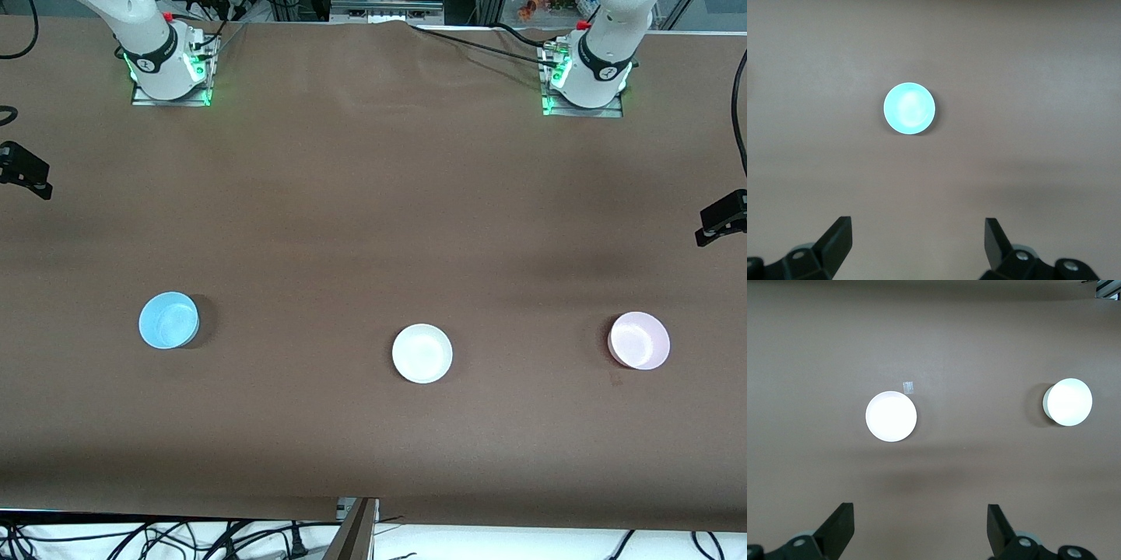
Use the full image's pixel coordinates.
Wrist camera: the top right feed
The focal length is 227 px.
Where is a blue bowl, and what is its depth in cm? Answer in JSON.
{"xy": [909, 108], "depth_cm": 56.1}
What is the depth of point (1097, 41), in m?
0.540
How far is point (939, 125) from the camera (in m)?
0.573
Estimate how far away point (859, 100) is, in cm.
56.7
